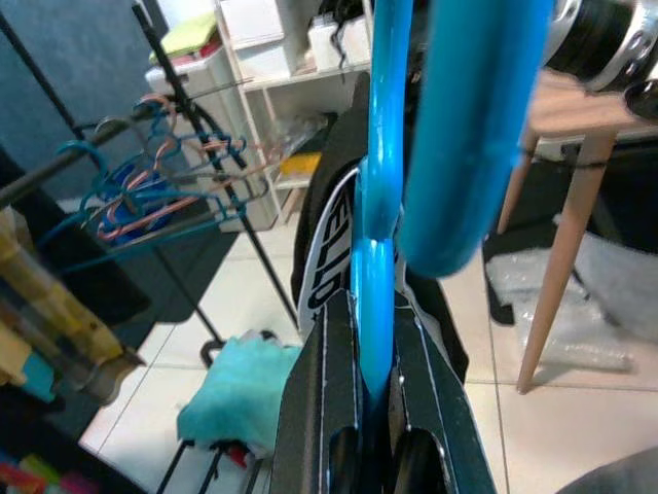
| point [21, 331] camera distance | 50 centimetres. |
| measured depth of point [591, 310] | 108 centimetres. |
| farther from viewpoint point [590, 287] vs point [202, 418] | Point [590, 287]. |
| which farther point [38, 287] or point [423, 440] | Point [38, 287]. |
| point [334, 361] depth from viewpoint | 7 centimetres. |
